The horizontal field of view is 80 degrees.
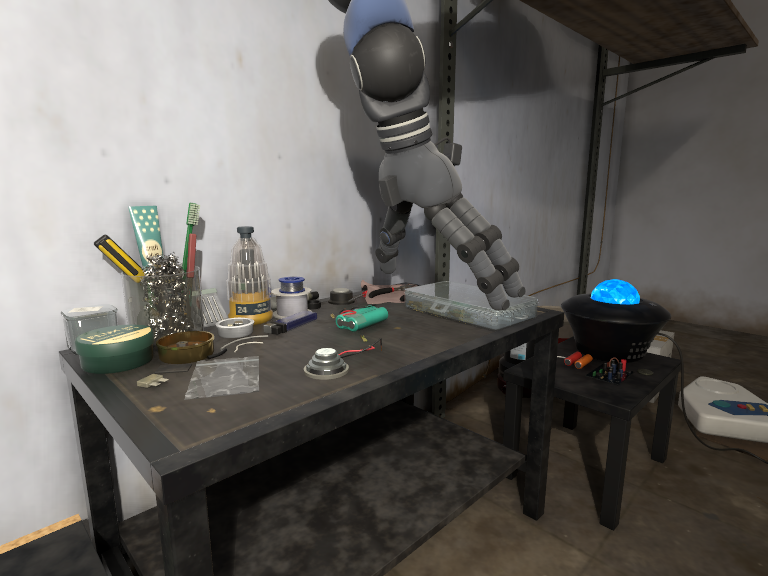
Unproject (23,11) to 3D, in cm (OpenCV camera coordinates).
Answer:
(-34.8, -26.7, 44.2)

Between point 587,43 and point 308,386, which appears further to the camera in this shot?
point 587,43

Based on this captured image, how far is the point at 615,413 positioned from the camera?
65.5cm

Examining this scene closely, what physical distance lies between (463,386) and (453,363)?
0.718m

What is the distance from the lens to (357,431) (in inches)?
30.47

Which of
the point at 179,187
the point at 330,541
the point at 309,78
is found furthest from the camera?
the point at 309,78

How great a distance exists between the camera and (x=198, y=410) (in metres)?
0.361

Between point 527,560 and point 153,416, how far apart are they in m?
0.545

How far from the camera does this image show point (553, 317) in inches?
24.85

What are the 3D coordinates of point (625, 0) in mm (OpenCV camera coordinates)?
(523, -623, 991)

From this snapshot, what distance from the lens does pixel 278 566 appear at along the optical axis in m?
0.495

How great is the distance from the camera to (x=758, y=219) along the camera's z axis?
5.182 ft

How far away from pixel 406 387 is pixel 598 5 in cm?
103.7

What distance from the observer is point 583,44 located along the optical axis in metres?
1.498

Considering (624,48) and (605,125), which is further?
(605,125)

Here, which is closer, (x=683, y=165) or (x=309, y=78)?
(x=309, y=78)

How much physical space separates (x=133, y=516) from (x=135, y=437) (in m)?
0.339

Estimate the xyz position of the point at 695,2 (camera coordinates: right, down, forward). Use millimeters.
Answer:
(682, -625, 1002)

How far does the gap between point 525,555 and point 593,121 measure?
1.480m

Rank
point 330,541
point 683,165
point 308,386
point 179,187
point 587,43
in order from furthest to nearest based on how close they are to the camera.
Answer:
point 683,165, point 587,43, point 179,187, point 330,541, point 308,386

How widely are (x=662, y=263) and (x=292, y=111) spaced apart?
1690mm

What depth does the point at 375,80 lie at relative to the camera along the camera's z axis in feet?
1.521

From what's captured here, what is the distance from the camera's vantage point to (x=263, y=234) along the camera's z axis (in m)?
0.662
